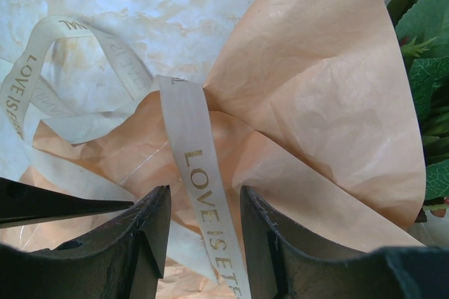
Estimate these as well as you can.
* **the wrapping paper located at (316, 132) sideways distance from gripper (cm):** right 5.4
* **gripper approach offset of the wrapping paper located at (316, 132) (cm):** 1.1
